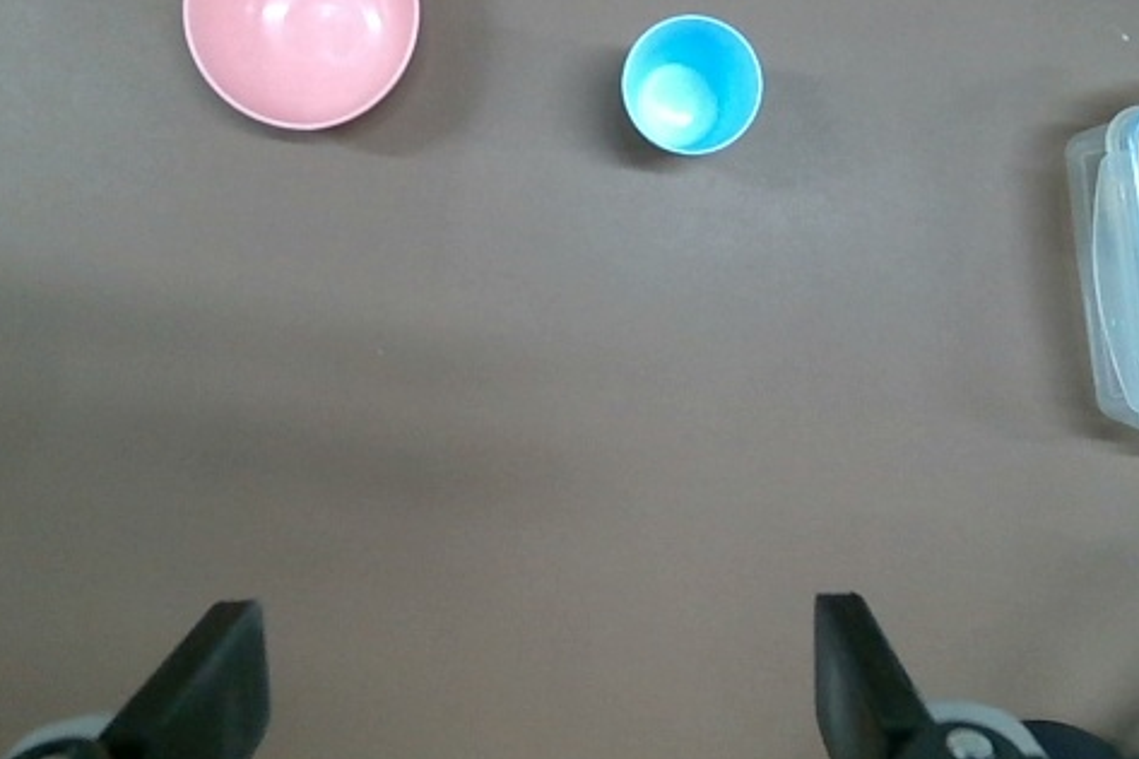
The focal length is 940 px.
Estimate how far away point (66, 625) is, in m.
0.589
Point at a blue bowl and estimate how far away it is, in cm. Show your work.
Position in the image: (692, 83)
Edge pixels: (642, 134), (740, 37)
Apparent size = sqrt((740 - 642)^2 + (134 - 37)^2) = 138 px
Actual size ≈ 8.6 cm
Distance from the camera = focal length * actual size / apparent size = 940 * 8.6 / 138 = 58.6 cm
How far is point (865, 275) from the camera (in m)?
0.599
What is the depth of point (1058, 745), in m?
0.579
